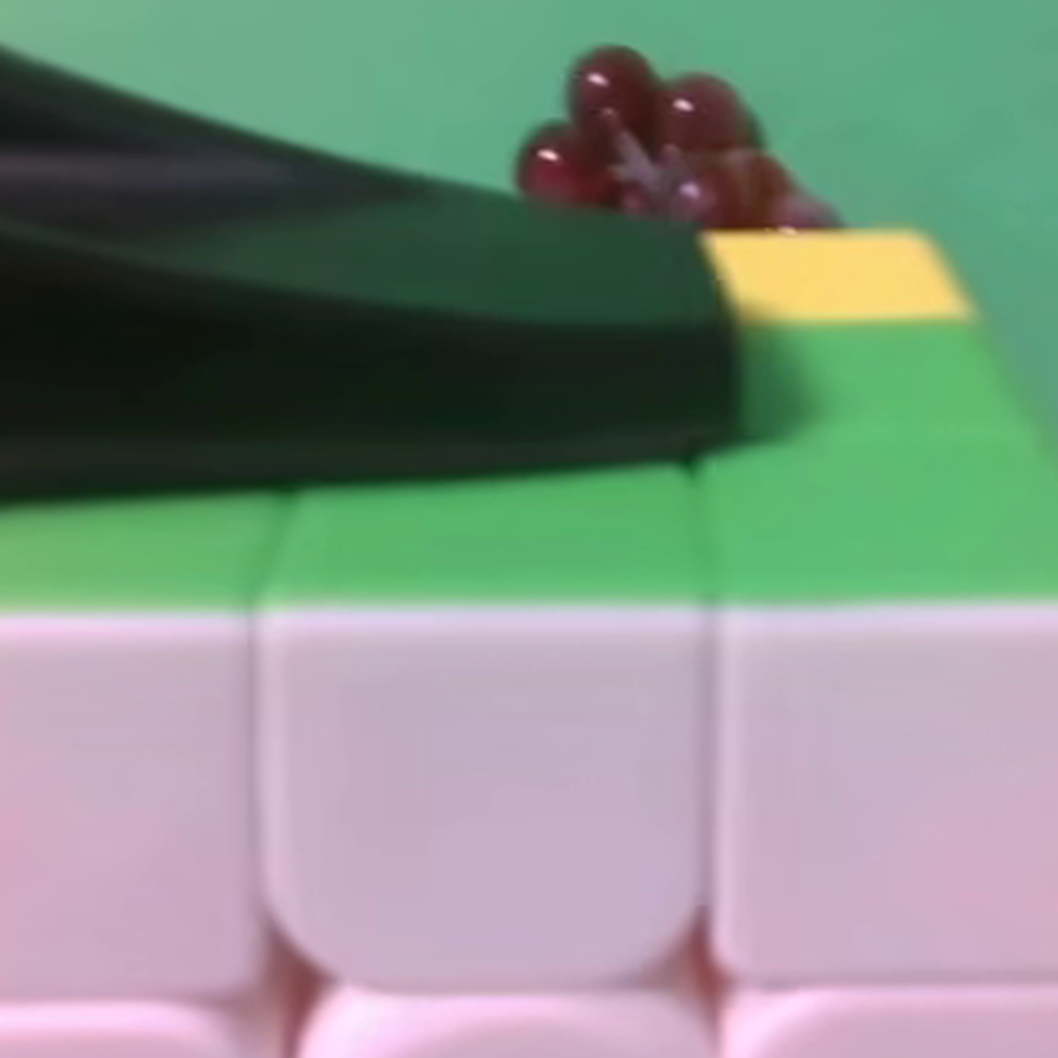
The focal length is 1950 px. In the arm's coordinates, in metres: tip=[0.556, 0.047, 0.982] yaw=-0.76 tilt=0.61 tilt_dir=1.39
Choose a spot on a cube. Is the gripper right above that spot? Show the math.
Cube: pixel (486, 808)
Going straight down, the gripper lands at: (733, 848)
Gap right in the picture ≈ 0.002 m
Gap up in the picture ≈ 0.007 m
Picture right, in the arm's axes = (cos(yaw), sin(yaw)) = (cos(-0.76), sin(-0.76)) = (0.725, -0.689)
Picture up, in the arm's axes = (-sin(yaw), cos(yaw)) = (0.689, 0.725)
Move = gap right * picture right + gap up * picture up = 0.002 * (0.725, -0.689) + 0.007 * (0.689, 0.725) = (0.006, 0.004) m
Goal = tip + move = (0.556, 0.047) + (0.006, 0.004) = (0.562, 0.051) m
Length of the move = sqrt(0.006^2 + 0.004^2) = 0.007 m
Lined up (within 0.02 m)? 0.007 < 0.02, so yes
